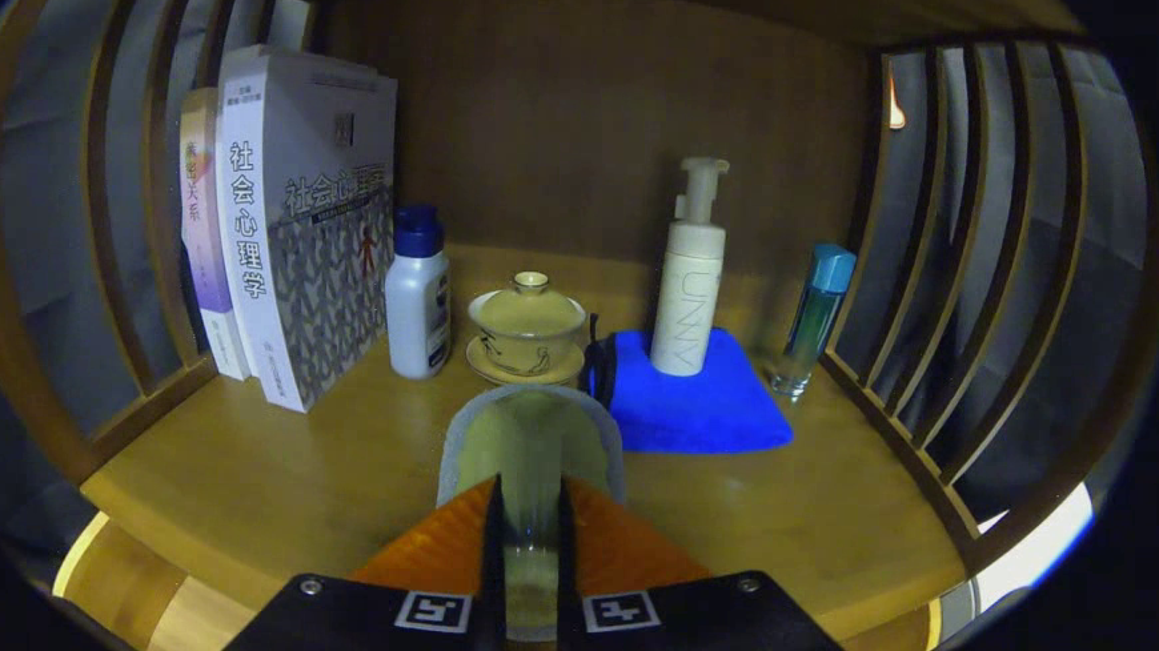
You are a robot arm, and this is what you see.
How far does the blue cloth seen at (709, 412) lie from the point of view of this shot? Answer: 270 mm.
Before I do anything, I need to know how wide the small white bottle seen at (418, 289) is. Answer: 46 mm.
